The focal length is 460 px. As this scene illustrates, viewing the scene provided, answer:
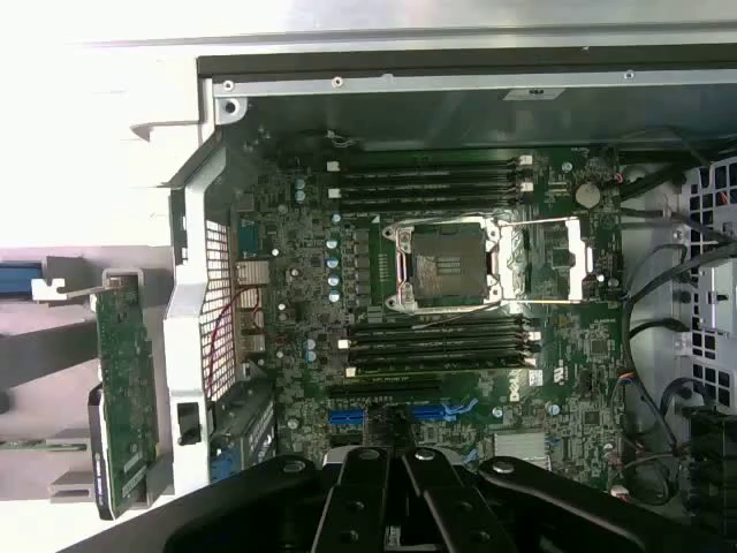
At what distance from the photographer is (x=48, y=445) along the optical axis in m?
0.347

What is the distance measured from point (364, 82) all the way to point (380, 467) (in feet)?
0.562

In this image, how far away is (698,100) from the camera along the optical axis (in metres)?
0.248

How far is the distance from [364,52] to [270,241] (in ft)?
0.598

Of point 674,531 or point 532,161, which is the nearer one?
point 674,531

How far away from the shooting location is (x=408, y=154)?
356mm

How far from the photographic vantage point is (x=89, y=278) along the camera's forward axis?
1.208ft

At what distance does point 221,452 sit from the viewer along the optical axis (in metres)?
0.244

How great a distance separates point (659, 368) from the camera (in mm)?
385

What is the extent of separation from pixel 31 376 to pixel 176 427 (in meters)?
0.146

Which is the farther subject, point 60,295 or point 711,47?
point 60,295

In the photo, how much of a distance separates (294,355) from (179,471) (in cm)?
15.6

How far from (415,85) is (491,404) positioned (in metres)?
0.259

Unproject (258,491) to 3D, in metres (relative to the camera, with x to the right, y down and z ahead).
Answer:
(-0.022, 0.042, 0.090)

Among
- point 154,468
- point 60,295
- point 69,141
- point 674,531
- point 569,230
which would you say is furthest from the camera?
point 69,141

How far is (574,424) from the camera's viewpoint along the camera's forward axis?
0.369 meters

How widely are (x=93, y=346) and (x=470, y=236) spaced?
0.312 meters

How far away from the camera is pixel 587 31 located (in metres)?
0.375

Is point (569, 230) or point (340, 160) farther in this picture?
point (340, 160)

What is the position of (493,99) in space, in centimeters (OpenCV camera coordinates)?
(7.0, -10.1, 24.9)

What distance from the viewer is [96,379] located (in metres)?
0.370

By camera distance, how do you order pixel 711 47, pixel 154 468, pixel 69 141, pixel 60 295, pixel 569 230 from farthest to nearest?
pixel 69 141 → pixel 154 468 → pixel 569 230 → pixel 60 295 → pixel 711 47

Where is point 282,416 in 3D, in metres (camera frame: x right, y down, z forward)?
(-0.068, 0.108, 0.362)
